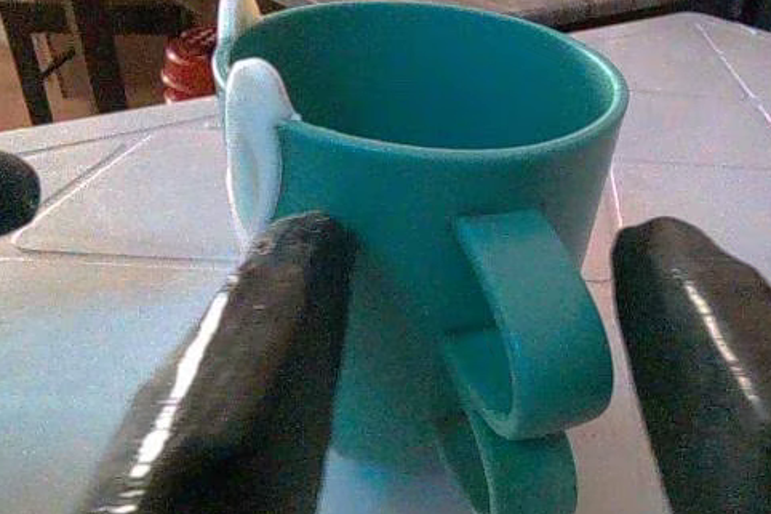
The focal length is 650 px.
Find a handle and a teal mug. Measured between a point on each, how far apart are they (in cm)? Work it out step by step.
Handle: at (533, 372), depth ~ 7.8 cm
Teal mug: at (451, 132), depth ~ 17.2 cm
Difference in the image plane ~ 4.3 cm
Depth difference = 17.2 - 7.8 = 9.4 cm
Total distance = sqrt(difference in the image plane**2 + depth difference**2) = sqrt(4.3**2 + 9.4**2) = 10.3 cm
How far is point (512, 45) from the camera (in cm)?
16.0
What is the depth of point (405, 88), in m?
0.168
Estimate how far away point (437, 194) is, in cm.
9.4
